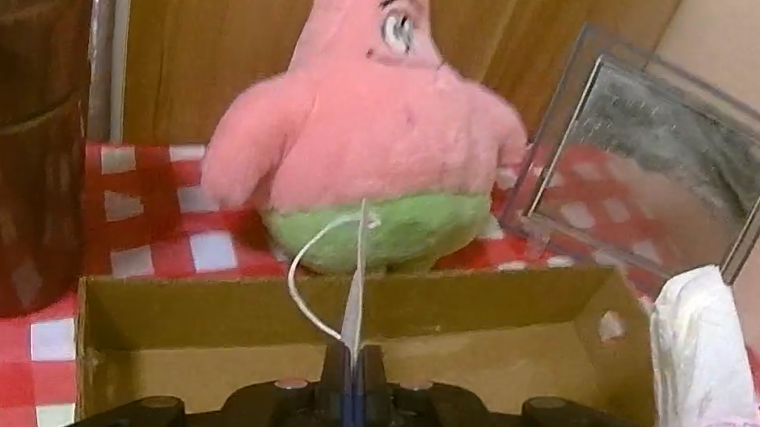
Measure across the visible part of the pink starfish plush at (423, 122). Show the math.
Real size ≈ 15.3 cm
Opposite edges: (299, 37), (495, 171)
Apparent size = sqrt((495 - 299)^2 + (171 - 37)^2) = 237 px
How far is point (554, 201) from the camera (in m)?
0.464
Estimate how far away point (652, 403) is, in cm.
34.6
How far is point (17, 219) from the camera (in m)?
0.278
